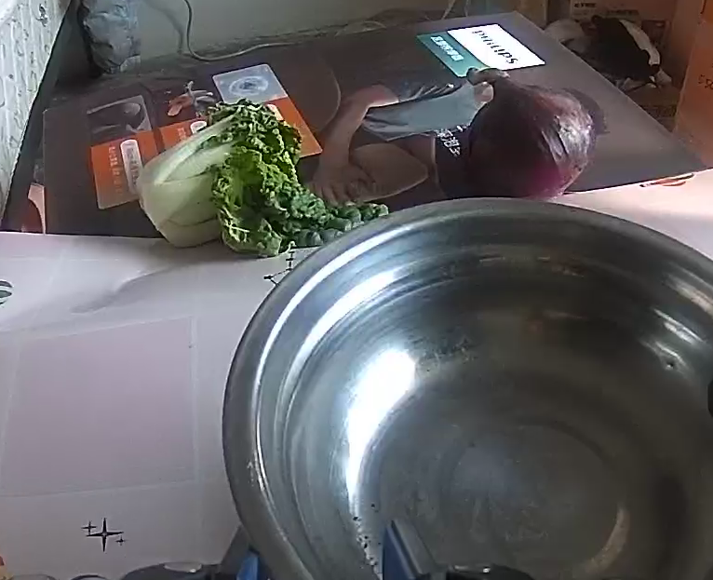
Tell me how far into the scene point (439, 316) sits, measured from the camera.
Approximately 20.1cm
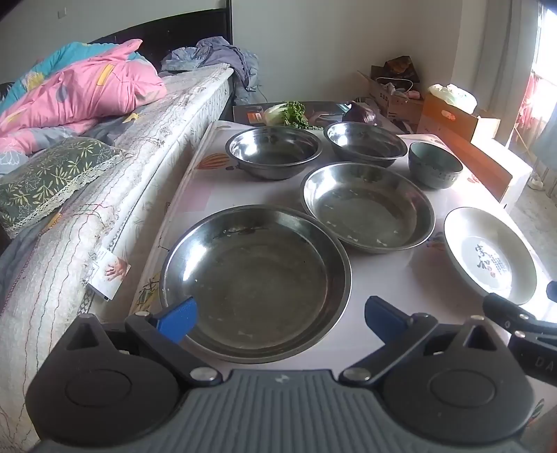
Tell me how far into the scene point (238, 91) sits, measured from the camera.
Approximately 155.5cm
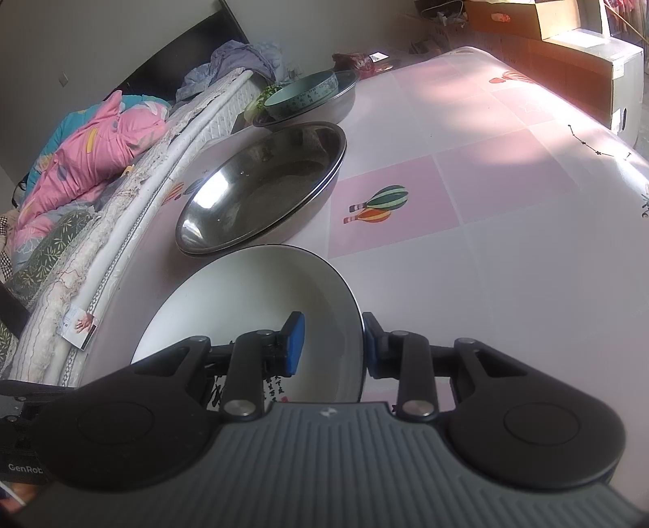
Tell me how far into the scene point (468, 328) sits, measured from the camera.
Approximately 14.8cm
